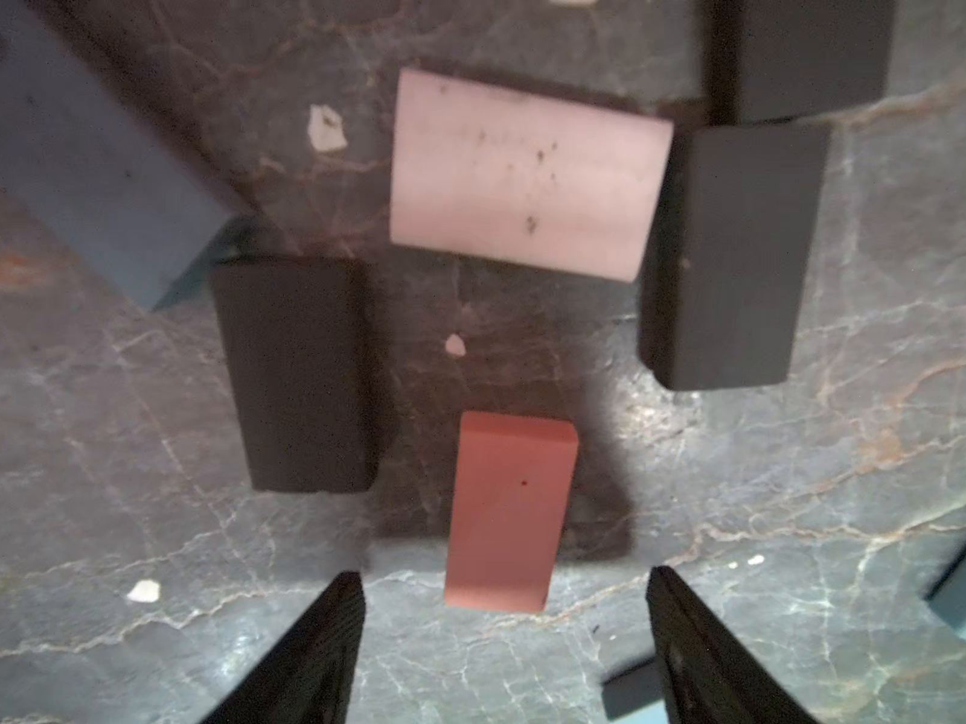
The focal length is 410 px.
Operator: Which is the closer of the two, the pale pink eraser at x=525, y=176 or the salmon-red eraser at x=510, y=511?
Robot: the pale pink eraser
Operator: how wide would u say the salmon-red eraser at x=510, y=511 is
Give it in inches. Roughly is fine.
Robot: 1 in
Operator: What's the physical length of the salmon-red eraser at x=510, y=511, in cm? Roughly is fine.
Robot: 5 cm
